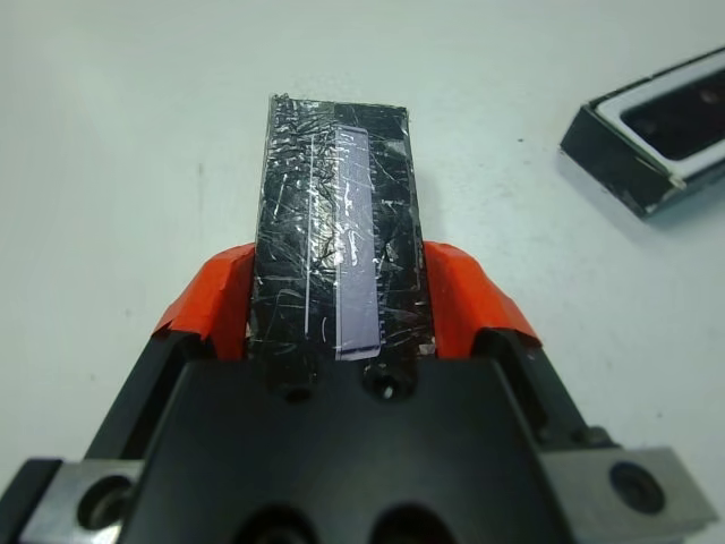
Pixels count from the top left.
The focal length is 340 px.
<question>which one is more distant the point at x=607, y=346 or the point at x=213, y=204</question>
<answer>The point at x=213, y=204, it's more distant.</answer>
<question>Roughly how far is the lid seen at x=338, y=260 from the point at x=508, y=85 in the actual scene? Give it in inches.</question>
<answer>roughly 6.0 inches</answer>
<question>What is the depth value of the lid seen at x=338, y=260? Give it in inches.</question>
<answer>It's 4.4 inches away.</answer>
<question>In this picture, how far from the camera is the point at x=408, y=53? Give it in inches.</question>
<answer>Roughly 8.0 inches.</answer>
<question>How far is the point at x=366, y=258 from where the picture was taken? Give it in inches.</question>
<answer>4.4 inches, roughly.</answer>
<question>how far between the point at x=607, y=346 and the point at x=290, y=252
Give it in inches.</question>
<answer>roughly 4.6 inches</answer>
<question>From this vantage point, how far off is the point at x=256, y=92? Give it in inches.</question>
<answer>The point at x=256, y=92 sits about 8.0 inches away.</answer>
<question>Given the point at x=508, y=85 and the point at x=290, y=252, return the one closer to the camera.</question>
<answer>The point at x=290, y=252 is nearer.</answer>
